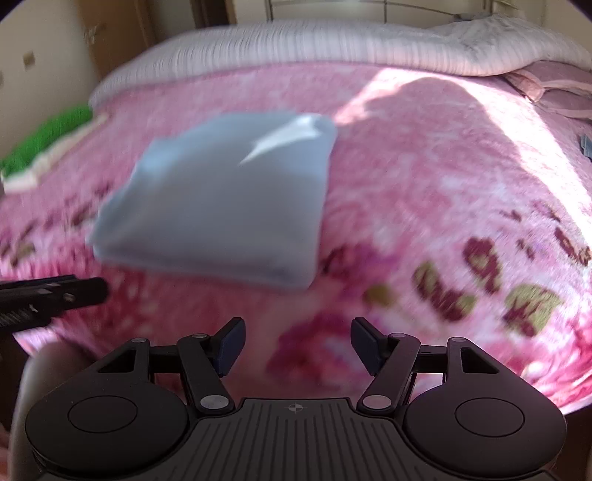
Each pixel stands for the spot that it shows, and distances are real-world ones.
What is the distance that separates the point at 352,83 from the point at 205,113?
0.353 metres

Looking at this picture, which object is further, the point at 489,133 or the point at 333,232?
the point at 489,133

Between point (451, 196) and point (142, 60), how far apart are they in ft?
3.702

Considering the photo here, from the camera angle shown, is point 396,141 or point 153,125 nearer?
point 396,141

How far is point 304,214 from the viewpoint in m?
0.255

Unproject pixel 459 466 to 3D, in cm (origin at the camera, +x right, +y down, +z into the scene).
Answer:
(3.1, 3.9, 3.3)

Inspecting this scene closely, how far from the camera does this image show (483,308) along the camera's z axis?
18.7 centimetres

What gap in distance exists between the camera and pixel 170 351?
84mm

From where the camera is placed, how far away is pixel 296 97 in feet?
1.704

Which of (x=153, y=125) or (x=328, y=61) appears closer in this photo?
(x=153, y=125)

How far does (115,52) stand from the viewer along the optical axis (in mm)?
1044

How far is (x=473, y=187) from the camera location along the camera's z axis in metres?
0.289

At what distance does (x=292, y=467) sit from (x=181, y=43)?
1214 mm

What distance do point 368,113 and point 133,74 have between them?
2.970ft

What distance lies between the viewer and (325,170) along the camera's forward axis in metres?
0.311

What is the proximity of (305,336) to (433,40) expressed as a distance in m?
0.965

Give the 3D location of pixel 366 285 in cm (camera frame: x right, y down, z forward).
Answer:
(5.8, 2.3, 21.5)

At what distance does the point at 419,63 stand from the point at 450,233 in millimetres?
694

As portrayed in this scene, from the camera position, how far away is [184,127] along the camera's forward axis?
1.583 ft

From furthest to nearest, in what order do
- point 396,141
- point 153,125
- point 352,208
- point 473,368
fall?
point 153,125 → point 396,141 → point 352,208 → point 473,368

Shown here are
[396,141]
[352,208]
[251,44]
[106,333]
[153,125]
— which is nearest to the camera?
[106,333]

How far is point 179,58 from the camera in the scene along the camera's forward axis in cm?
70.9

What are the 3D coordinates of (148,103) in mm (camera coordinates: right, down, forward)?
(-448, -469, 662)
